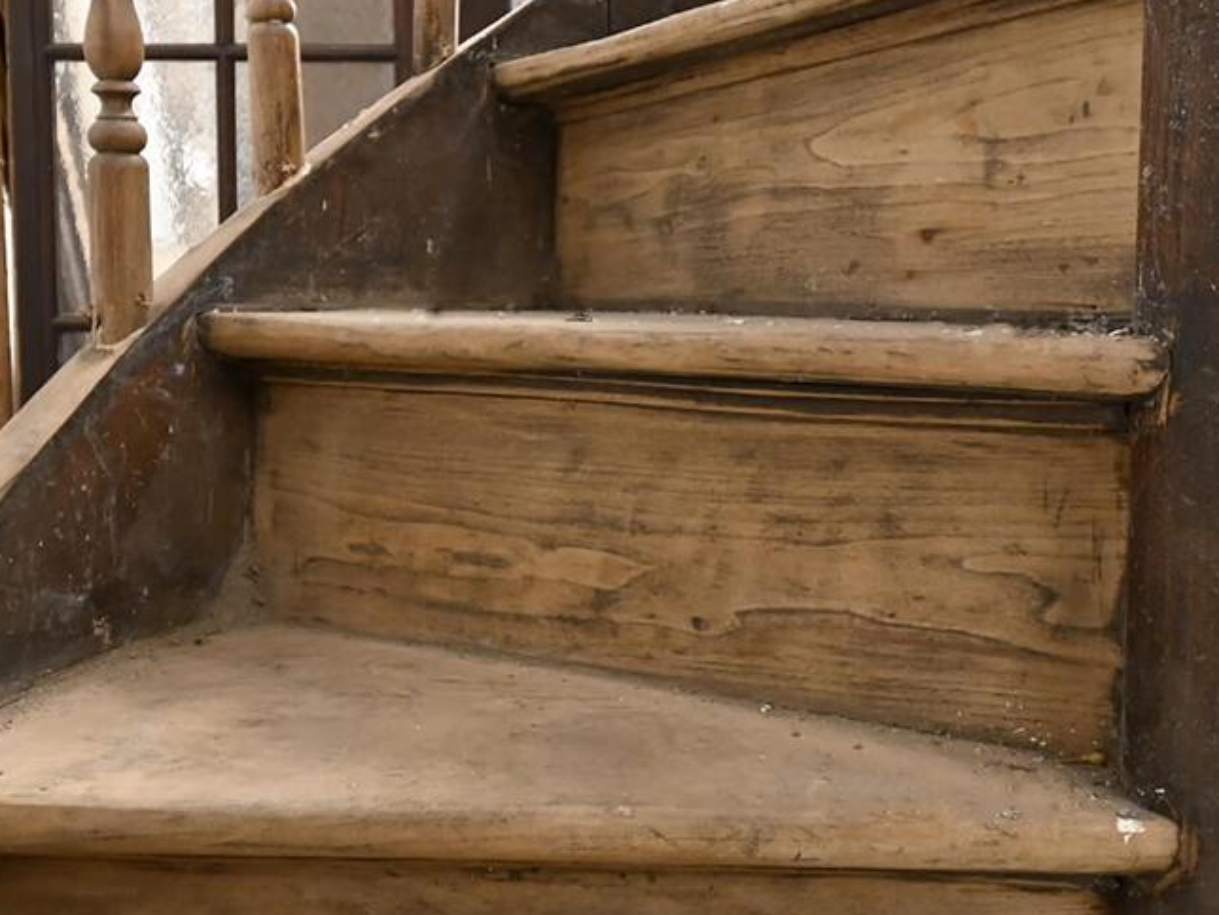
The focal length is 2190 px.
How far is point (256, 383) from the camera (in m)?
1.659
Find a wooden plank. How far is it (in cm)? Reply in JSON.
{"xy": [477, 775], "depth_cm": 131.5}
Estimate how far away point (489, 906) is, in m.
1.337
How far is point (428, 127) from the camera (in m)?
1.816
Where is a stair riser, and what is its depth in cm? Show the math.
Pixel: (718, 540)
Edges: (264, 487), (1112, 593)
Apparent size = √((1112 - 264)² + (593 - 487)²) = 855 px
Real size ≈ 56.0 cm
Distance from the camera = focal length · real size / apparent size = 2190 · 56.0 / 855 = 143.4 cm
